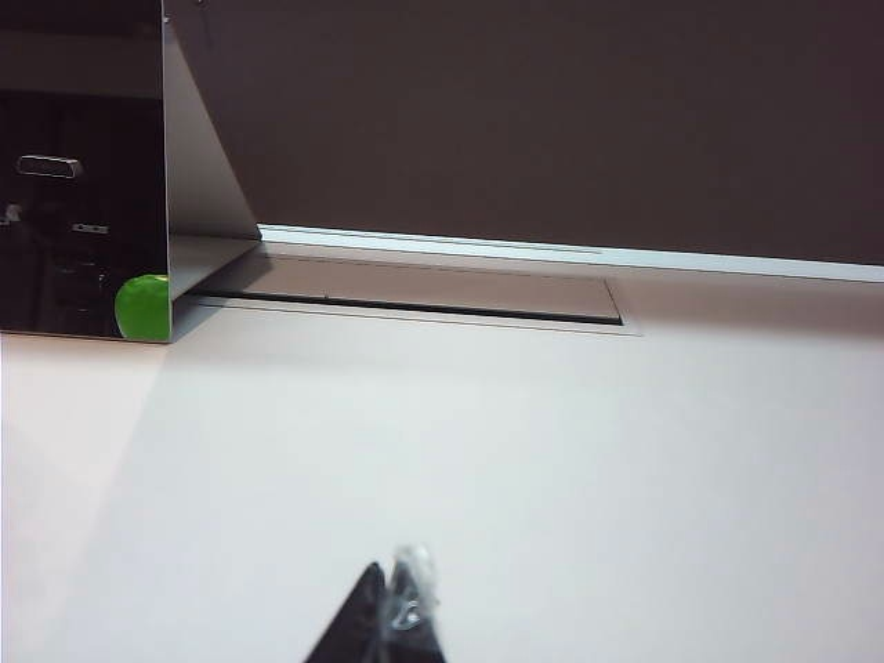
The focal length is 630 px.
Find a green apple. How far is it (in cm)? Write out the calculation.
Position in the image: (142, 304)
Endpoints: (142, 275), (142, 339)
Span in the image = 339 - 275 = 64 px
Actual span: about 4.6 cm
Depth = focal length * actual span / span in the image = 630 * 4.6 / 64 = 45.3 cm
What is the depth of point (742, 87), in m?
0.56
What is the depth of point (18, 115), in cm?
42.5
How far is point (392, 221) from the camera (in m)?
0.63
